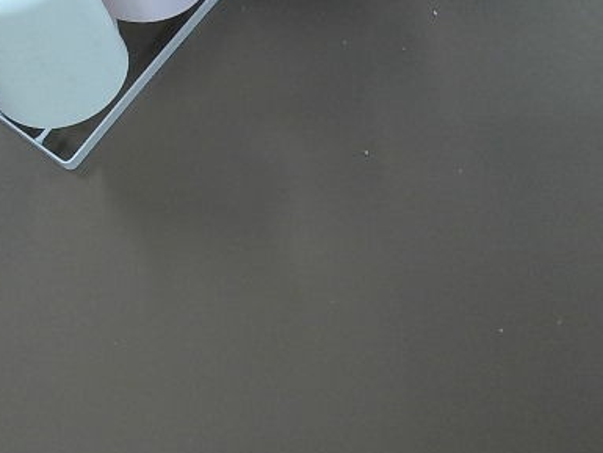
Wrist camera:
Depth estimate for the surface at <324, 326>, please. Give it in mm. Return JSON. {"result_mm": 442}
Depth estimate for the surface at <314, 320>, please. Give it in mm. Return JSON. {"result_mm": 442}
How far back from the lens is the cup rack @ <69, 163>? Give it in mm. Return JSON. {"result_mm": 441}
If I drew a straight line from the cup rack @ <69, 163> to the surface at <412, 218>, how long would it be? Give it in mm. Return JSON. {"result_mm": 216}
Roughly how far is the surface at <105, 356> from the surface at <371, 417> in the actual scene? Give it in mm. Return JSON. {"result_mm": 159}
